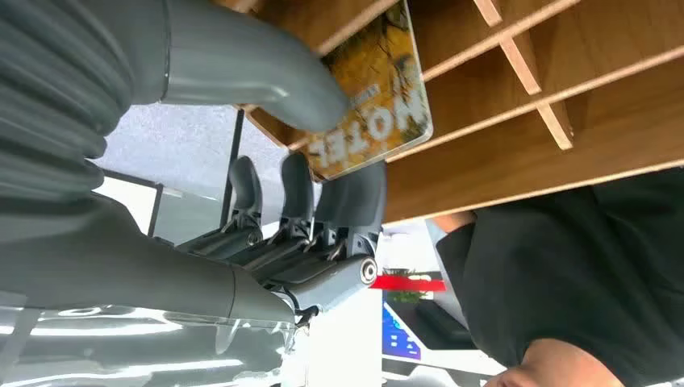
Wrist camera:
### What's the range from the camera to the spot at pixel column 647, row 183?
52.9 cm

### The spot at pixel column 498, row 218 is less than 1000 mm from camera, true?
Yes

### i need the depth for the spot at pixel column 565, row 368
49.3 cm

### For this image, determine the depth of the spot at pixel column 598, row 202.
57.2 cm

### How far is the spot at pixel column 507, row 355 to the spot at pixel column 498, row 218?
24.4 cm

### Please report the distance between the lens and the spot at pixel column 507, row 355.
59.8 cm

